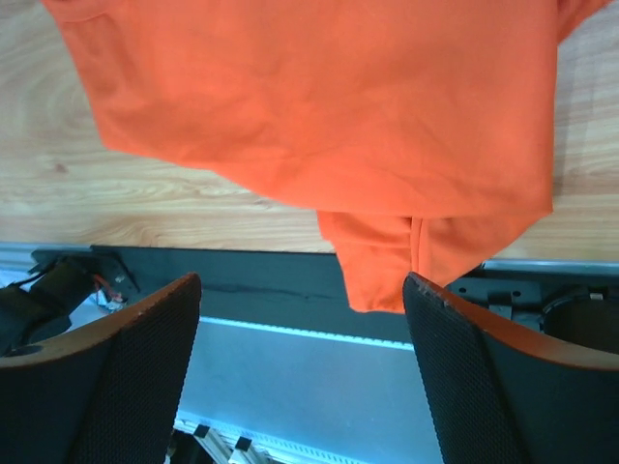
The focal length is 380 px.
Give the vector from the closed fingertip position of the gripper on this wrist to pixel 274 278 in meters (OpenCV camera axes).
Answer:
(-0.033, 0.032, 0.259)

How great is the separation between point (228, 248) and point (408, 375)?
0.823ft

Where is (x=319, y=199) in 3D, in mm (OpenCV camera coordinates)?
(11, -24, 289)

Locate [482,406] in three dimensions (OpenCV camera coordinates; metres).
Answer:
(0.041, 0.040, 0.085)

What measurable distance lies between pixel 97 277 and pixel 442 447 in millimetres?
546

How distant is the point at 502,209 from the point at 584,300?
100 mm

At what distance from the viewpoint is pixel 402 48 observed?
8.65 inches

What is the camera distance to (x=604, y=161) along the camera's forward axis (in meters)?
0.224

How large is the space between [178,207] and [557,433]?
382 mm

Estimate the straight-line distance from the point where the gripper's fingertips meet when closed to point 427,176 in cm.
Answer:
13.6

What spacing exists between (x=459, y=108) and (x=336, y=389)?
410 millimetres

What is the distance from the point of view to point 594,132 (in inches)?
8.52

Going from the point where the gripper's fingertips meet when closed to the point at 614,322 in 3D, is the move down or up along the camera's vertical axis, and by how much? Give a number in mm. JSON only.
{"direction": "down", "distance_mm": 40}

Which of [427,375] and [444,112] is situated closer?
[427,375]

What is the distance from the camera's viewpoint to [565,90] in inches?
8.22

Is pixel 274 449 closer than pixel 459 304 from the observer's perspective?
No

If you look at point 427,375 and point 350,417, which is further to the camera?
point 350,417

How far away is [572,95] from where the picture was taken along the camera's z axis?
20.9cm

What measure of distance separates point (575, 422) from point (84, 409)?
3.36 inches

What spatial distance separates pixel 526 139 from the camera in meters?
0.209

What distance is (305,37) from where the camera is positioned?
0.785 ft

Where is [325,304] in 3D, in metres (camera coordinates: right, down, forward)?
(0.022, 0.080, 0.402)

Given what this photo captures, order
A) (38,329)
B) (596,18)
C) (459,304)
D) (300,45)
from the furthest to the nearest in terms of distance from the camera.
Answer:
(38,329) > (300,45) > (596,18) > (459,304)

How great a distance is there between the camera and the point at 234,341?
0.529 m

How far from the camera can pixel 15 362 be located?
0.198 ft

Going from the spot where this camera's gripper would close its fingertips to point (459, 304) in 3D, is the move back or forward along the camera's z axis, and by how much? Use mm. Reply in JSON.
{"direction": "back", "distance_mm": 44}

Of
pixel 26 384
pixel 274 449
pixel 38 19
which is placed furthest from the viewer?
pixel 274 449
